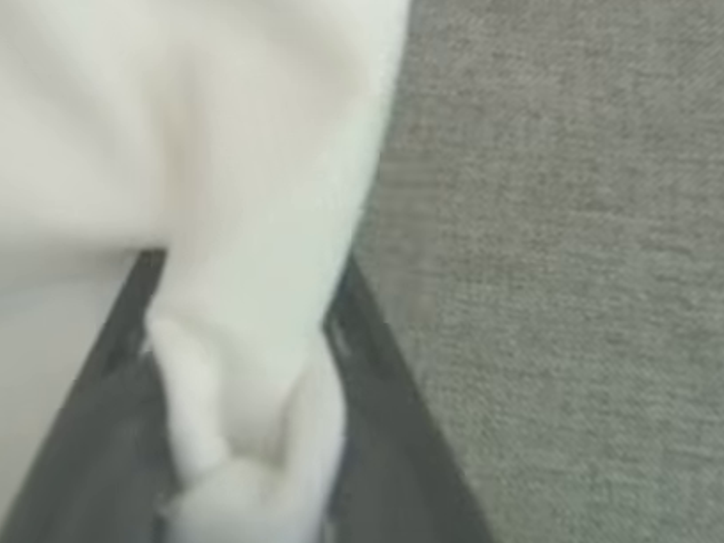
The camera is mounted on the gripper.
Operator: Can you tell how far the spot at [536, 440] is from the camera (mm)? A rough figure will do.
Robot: about 134 millimeters
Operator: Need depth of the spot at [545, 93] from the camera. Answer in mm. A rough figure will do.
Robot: about 137 millimeters
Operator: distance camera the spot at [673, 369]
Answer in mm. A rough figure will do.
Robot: about 136 millimeters
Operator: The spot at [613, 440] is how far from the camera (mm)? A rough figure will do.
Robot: about 135 millimeters
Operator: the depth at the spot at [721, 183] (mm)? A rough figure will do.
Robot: about 138 millimeters
